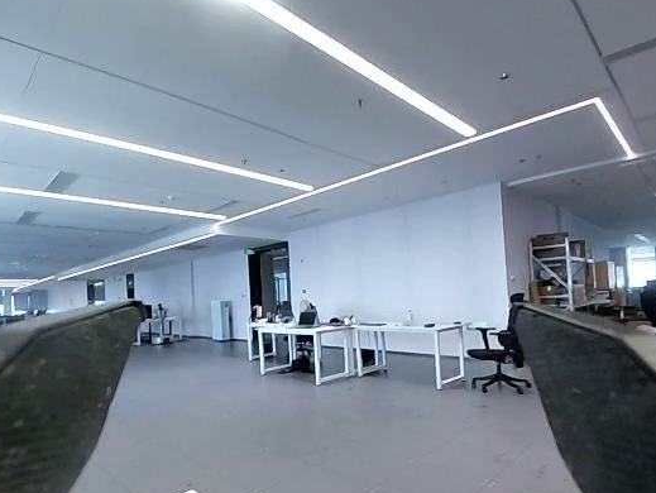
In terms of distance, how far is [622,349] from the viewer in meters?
0.057

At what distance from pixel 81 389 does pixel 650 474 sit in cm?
9.2

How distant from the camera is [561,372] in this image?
0.072 meters

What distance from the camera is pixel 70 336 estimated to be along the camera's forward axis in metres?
0.066

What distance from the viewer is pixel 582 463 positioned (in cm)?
6.6

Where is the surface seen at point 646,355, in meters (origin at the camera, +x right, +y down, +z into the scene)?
(0.047, 0.016, 0.055)

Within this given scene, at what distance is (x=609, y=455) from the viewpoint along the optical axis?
58 millimetres

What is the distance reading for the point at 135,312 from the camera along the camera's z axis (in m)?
0.090

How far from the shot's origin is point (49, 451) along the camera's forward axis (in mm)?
59

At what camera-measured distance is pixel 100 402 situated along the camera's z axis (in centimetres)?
7.5

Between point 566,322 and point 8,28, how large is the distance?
8.584 ft

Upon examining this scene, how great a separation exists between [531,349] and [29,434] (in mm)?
95

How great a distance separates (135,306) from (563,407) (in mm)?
95

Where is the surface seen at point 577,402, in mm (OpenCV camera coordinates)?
(45, 28, 67)

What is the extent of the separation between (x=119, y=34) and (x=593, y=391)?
247.7 centimetres

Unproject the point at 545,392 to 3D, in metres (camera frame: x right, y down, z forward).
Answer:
(0.046, 0.031, 0.079)

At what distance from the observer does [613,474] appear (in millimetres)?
57
